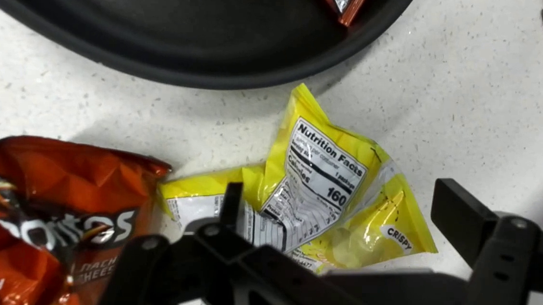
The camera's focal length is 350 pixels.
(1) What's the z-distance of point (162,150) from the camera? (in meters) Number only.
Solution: 0.219
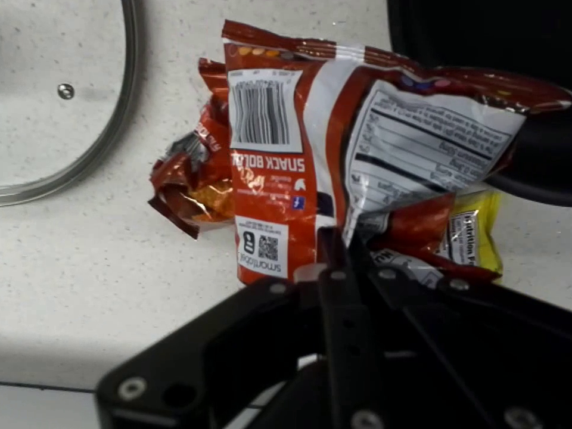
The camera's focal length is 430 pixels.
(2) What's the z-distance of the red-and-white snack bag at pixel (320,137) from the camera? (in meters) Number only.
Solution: 0.148
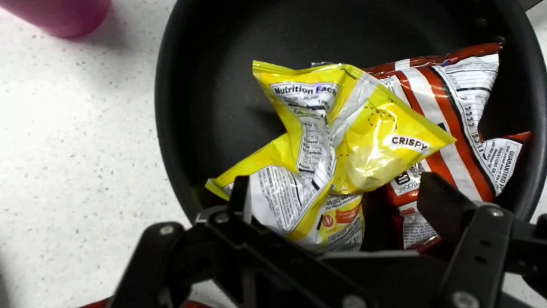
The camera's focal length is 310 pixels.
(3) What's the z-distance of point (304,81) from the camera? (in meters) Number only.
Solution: 0.189
